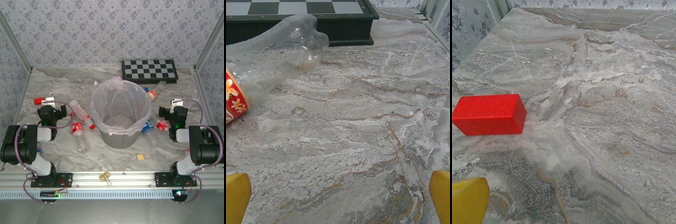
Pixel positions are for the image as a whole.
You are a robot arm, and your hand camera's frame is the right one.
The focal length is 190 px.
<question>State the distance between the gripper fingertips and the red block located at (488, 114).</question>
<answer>4.8 in</answer>
